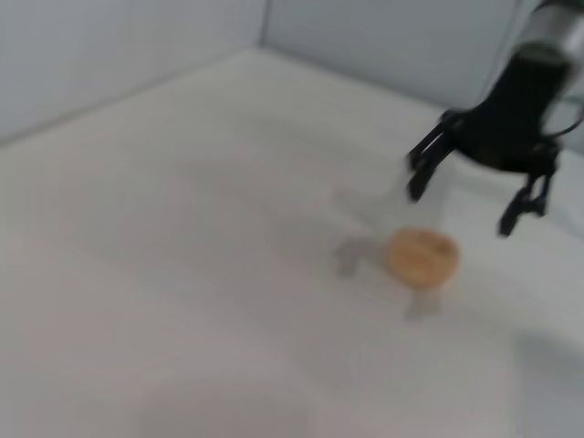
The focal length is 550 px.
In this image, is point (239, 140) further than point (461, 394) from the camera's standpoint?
Yes

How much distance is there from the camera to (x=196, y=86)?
29.30 inches

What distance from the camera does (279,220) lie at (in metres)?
0.525

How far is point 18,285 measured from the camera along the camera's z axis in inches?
15.02

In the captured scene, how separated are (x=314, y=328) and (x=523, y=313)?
20.6 centimetres

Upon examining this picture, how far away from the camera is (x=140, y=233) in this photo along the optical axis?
0.458m

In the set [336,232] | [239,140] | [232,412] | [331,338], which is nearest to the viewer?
[232,412]

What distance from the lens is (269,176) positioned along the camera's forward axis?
588 mm

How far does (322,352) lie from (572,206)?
47.4cm

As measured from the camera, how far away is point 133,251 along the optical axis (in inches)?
17.25

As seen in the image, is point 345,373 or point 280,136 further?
point 280,136

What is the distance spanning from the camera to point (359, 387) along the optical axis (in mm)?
380

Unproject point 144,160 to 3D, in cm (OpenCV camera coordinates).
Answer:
(-14.1, -6.1, 55.7)

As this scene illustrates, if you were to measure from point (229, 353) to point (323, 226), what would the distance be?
0.631ft

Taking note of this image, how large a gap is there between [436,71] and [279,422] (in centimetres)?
69.2

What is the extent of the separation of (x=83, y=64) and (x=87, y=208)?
186 mm

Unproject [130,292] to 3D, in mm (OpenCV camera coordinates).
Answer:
(-111, 51, 401)

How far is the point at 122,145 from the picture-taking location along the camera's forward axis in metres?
0.569

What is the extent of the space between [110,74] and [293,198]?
0.825ft

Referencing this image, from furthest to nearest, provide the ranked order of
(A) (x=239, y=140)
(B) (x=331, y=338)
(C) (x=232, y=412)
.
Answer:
(A) (x=239, y=140), (B) (x=331, y=338), (C) (x=232, y=412)

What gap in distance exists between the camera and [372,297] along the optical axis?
1.518ft

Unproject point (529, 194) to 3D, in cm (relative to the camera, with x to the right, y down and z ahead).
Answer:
(18.6, -2.0, 42.8)

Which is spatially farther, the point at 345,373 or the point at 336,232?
the point at 336,232
